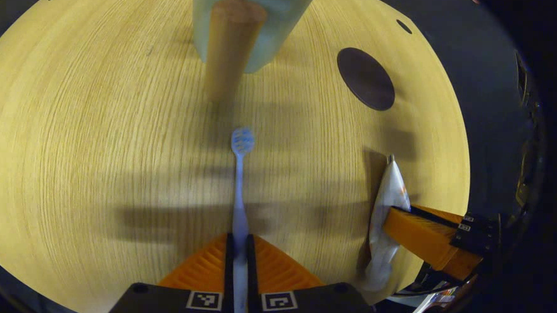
Operator: What's the camera's distance to the spot at [164, 155]? I need it in cm. A rough figure will do. Leave out the unit.
Robot: 13
Operator: Could you tell me how far apart the desktop at [74, 128] and the spot at [257, 248] really are? I need it in cm. A rough figure will do. Leave out the unit.
Robot: 18
Operator: What is the direct line distance between the toothbrush at [239, 198] and the spot at [164, 155]? I need it in cm. A rough figure will do. Leave out the unit.
Robot: 7
